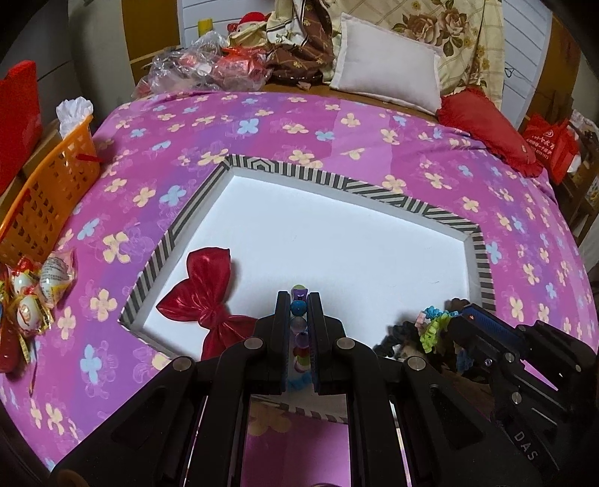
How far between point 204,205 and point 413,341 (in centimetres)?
24.8

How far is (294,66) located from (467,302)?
733 mm

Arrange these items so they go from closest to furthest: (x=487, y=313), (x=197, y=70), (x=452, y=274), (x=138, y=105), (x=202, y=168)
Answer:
(x=487, y=313) < (x=452, y=274) < (x=202, y=168) < (x=138, y=105) < (x=197, y=70)

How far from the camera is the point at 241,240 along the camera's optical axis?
0.234m

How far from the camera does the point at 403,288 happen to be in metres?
0.211

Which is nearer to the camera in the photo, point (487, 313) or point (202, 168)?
point (487, 313)

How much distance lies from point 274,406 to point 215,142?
376mm

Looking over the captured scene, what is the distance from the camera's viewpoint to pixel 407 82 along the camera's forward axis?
56.4 cm

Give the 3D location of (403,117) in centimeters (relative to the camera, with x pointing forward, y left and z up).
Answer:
(45.1, -25.6, 30.8)

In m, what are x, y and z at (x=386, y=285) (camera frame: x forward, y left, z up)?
(0.213, -0.089, -0.040)

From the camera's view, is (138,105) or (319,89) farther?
(319,89)

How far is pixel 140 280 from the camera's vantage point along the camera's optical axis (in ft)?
0.541

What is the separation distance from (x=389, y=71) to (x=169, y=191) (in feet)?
2.476

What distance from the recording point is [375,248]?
235 millimetres

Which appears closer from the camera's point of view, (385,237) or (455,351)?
(455,351)

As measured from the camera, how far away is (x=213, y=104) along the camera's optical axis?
0.451 metres

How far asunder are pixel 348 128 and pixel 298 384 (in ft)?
1.356

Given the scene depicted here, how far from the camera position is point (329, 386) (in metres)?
0.066

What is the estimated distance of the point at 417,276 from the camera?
0.219 meters

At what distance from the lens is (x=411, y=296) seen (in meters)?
0.207

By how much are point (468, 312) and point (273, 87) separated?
757 millimetres

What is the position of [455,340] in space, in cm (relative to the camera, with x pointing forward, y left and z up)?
(10.8, -9.8, -5.8)

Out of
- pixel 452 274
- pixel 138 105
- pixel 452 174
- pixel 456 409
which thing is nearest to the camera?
pixel 456 409
